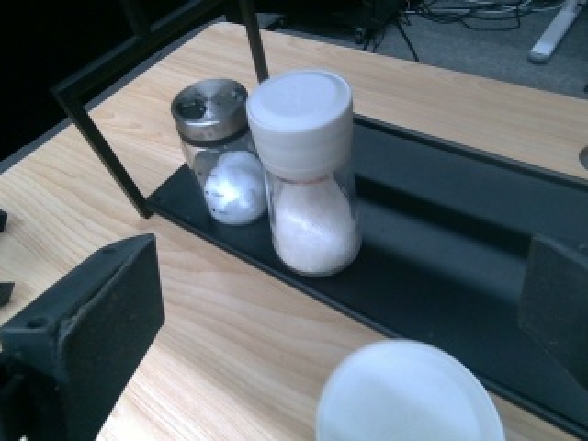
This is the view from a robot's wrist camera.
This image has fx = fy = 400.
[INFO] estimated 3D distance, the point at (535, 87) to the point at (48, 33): 1633 mm
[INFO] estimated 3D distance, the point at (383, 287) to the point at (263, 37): 435 mm
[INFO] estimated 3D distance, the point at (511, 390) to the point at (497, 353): 23 mm
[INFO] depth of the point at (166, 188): 377 mm
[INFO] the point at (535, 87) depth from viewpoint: 1510 mm
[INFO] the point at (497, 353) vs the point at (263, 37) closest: the point at (497, 353)
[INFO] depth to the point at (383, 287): 287 mm
